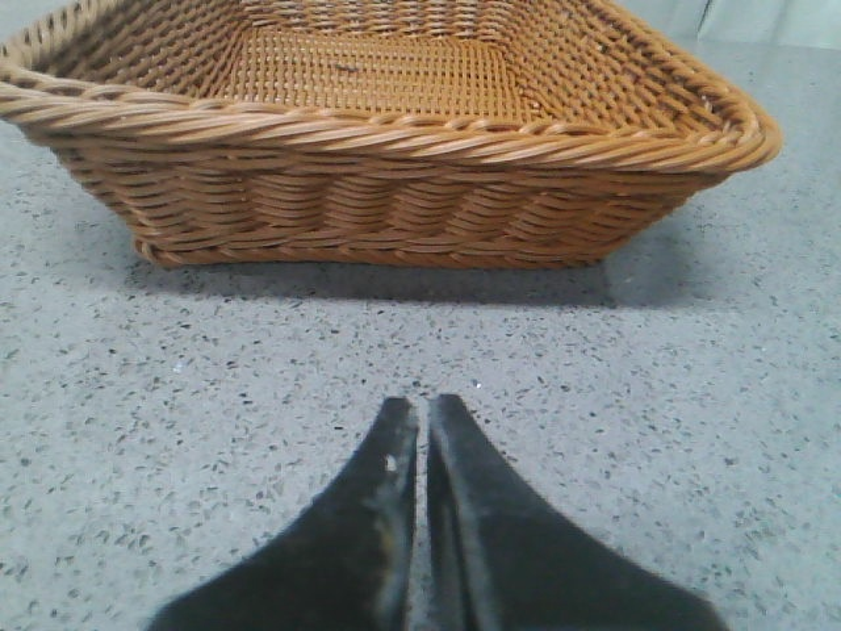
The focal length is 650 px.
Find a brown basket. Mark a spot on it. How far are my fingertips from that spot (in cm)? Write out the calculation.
Where the fingertips would meet: pixel (419, 473), depth: about 11.6 cm
Brown basket: pixel (404, 132), depth: about 17.3 cm
Ahead = object depth - fingertip depth = 17.3 - 11.6 = 5.7 cm
Right of the fingertips: about -0.4 cm
Down from the fingertips: about -7.5 cm
Distance = sqrt(ahead^2 + right^2 + down^2) = sqrt(5.7^2 + (-0.4)^2 + (-7.5)^2) = 9.4 cm
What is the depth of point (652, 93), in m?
0.263
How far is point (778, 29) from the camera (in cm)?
60.6
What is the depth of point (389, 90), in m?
0.362
